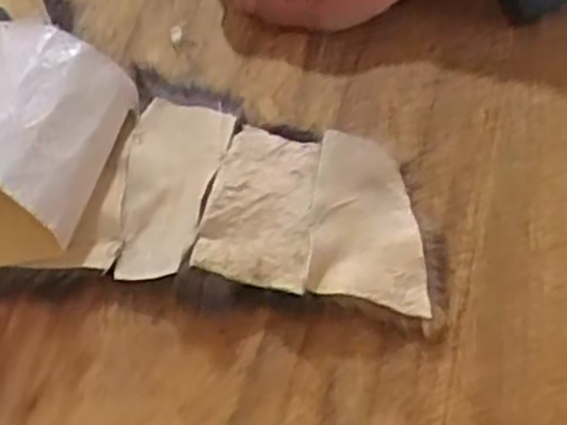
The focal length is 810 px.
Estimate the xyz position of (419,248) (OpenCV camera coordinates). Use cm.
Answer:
(6.9, 1.8, 41.2)

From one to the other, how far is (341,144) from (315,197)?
0.036m

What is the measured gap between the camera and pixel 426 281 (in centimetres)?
40.6

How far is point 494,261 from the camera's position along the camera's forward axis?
1.389ft

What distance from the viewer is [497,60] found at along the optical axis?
1.590 feet

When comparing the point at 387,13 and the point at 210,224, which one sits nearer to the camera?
the point at 210,224

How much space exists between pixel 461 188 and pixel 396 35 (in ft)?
0.350

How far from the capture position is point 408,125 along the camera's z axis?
0.460 m

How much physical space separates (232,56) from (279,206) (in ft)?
0.371

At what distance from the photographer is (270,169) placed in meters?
0.428

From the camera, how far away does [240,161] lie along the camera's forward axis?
0.427 metres

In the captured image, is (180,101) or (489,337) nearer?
(489,337)

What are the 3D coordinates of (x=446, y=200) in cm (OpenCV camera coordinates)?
(8.8, -0.7, 44.0)

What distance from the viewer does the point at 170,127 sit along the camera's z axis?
17.46 inches

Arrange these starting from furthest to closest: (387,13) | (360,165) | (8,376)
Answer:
(387,13) → (360,165) → (8,376)

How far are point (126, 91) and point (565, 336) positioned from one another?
0.263 meters

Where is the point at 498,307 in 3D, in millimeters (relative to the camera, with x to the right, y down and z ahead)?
(109, 48, 411)

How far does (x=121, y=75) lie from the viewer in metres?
0.440

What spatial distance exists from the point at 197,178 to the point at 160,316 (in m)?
0.079

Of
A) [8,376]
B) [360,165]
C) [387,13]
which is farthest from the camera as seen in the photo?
[387,13]

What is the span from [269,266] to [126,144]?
10.6 centimetres

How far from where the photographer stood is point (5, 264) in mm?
409

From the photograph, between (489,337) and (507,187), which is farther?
(507,187)
